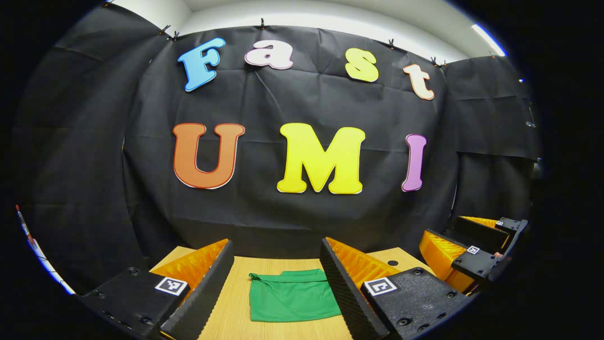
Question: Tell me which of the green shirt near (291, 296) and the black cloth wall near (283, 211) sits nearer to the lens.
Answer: That's the green shirt.

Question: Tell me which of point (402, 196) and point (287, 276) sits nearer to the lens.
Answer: That's point (287, 276).

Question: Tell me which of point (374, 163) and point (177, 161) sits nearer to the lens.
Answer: That's point (177, 161).

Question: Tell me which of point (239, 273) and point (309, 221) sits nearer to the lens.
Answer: That's point (239, 273).

